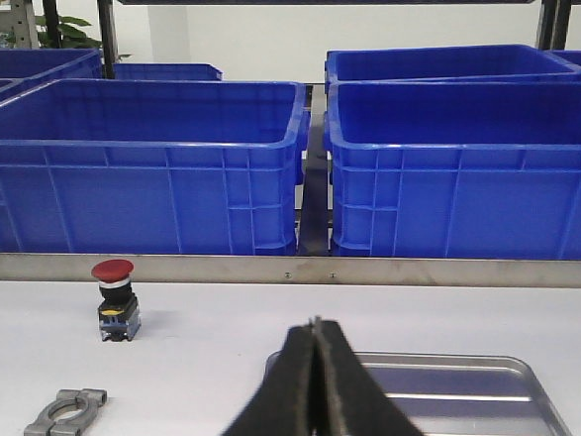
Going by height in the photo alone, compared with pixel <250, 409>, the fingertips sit higher.
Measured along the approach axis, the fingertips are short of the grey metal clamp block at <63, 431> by 19 cm.
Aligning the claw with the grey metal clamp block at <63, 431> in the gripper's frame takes 18 cm left and 20 cm down.
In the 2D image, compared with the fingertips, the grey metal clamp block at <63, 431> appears lower.
